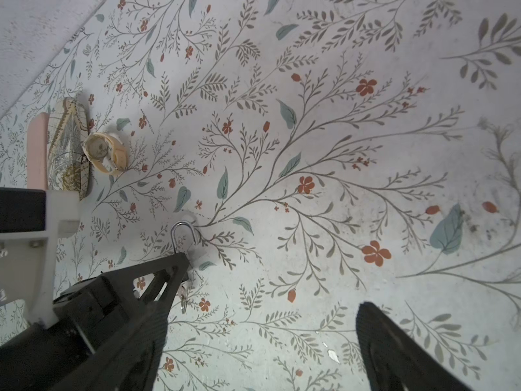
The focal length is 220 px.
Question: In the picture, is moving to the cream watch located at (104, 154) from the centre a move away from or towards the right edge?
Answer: away from

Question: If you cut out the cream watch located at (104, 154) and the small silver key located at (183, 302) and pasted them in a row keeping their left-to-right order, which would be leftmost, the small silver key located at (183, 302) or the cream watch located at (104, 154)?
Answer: the cream watch

